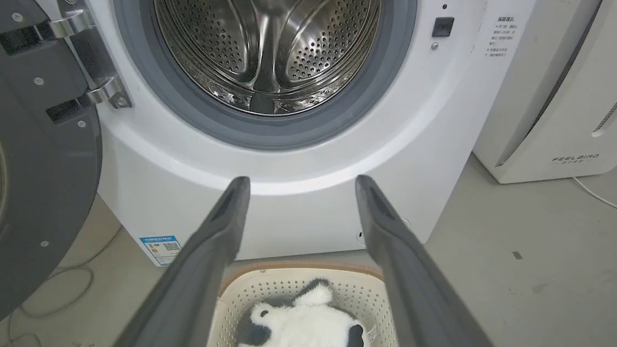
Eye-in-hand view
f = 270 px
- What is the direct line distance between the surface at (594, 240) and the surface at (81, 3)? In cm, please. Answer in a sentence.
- The vector from the surface at (594, 240) to the surface at (81, 3) has a length of 107.9 cm.
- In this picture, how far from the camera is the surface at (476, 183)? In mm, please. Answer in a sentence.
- The surface at (476, 183) lies at roughly 790 mm from the camera.
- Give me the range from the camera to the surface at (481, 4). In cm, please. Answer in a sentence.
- From the lens, the surface at (481, 4) is about 28.6 cm away.
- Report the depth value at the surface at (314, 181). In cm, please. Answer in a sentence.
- Looking through the camera, the surface at (314, 181) is about 45.8 cm away.
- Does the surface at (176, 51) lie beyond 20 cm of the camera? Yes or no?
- Yes
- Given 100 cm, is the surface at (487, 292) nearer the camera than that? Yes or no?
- Yes
